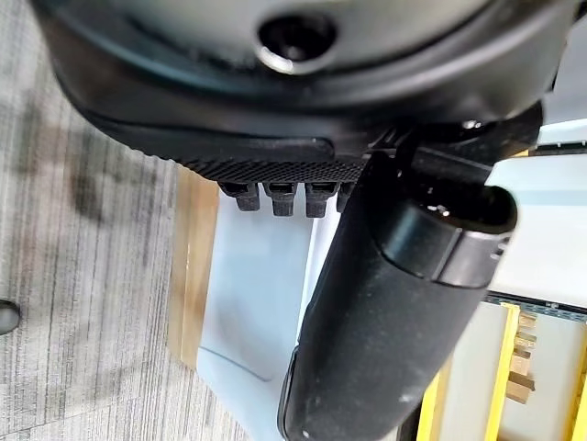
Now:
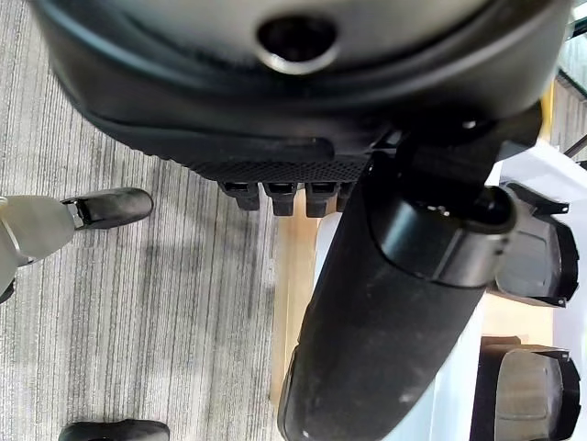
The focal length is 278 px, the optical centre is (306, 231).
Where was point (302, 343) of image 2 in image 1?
on the gripper
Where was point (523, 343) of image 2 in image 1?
hidden
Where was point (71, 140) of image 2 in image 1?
out of view
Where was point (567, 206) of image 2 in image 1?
hidden
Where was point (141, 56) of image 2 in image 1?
on the gripper
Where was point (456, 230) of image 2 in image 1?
on the gripper
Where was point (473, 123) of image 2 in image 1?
on the gripper
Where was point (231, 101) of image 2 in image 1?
on the gripper
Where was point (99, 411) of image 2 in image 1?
out of view
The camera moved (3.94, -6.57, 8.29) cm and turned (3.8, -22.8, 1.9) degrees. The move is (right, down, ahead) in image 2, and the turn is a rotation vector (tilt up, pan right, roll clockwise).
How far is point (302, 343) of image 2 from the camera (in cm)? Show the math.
In image 1: it moves with the camera, so can't triangulate
Depth ≈ 7.4 cm
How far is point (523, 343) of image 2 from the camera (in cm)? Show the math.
In image 1: hidden, so can't triangulate
Depth ≈ 35.1 cm
